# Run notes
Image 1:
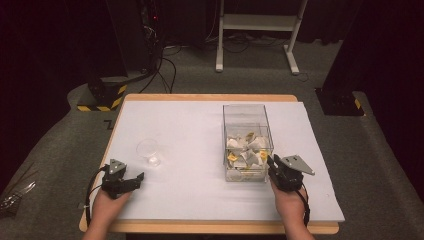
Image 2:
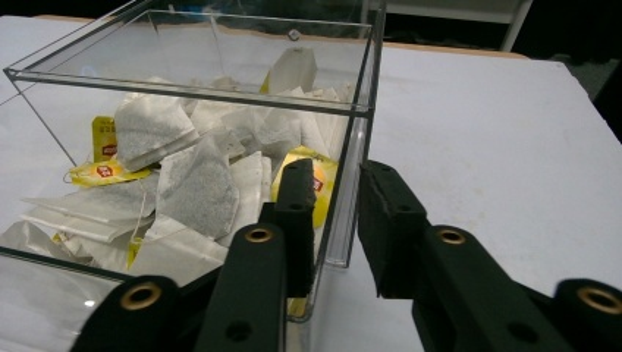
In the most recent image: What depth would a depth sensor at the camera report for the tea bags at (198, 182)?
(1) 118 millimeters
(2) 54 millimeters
1
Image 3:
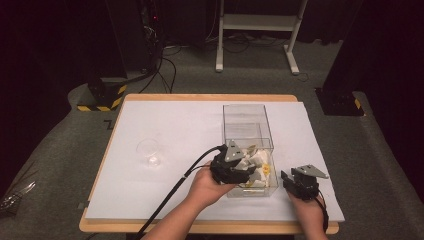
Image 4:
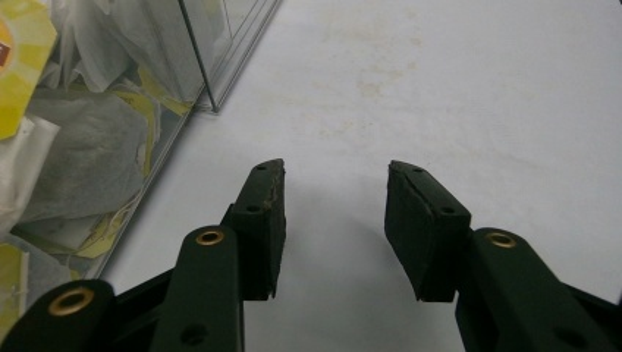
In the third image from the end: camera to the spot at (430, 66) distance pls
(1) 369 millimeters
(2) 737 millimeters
1
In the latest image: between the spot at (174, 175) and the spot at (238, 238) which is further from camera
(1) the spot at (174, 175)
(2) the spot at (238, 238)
1
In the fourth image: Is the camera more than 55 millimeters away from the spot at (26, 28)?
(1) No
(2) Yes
2
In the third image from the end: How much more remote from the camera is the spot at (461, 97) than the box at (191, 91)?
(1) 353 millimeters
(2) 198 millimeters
2
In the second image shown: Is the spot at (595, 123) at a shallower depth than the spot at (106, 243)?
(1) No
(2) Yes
1
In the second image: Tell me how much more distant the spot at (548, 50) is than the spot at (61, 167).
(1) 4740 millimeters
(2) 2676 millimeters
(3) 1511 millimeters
3
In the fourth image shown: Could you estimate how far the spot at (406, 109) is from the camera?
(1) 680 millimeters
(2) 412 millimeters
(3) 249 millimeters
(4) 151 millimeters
4
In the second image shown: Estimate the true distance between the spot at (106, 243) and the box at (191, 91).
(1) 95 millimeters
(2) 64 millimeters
2
